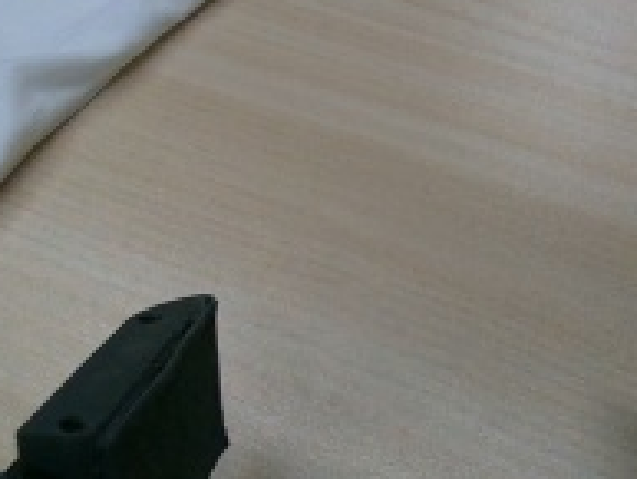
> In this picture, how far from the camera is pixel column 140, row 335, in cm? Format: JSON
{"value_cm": 8.3}
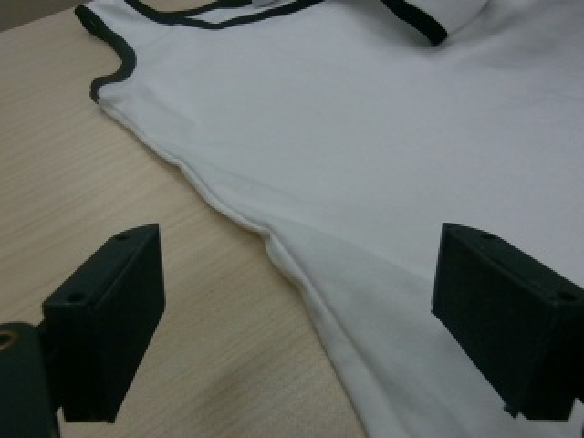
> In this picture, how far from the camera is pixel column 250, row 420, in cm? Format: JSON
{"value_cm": 11.1}
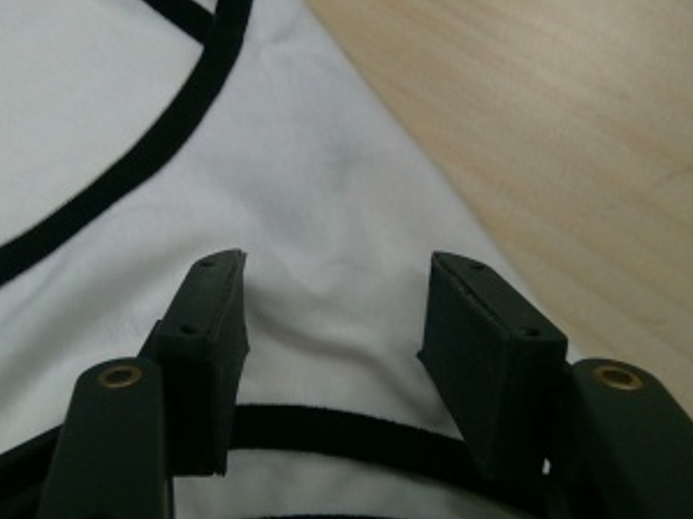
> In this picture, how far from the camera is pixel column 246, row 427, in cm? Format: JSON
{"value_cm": 10.6}
